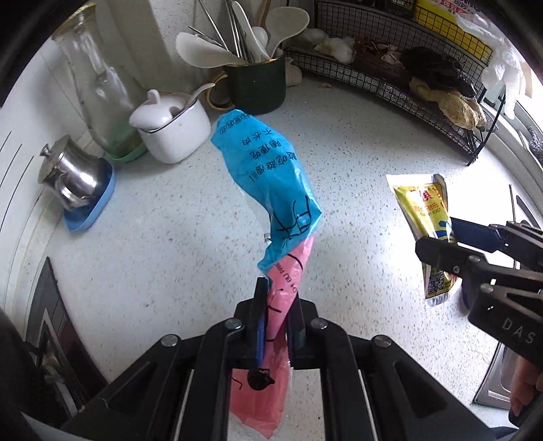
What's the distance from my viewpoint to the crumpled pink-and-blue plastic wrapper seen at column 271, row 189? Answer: From the viewpoint of this photo, the crumpled pink-and-blue plastic wrapper seen at column 271, row 189 is 10.5 cm away.
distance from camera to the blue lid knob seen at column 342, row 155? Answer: I don't see a blue lid knob.
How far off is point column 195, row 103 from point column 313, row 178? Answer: Going straight from point column 313, row 178 to point column 195, row 103 covers 14.6 cm.
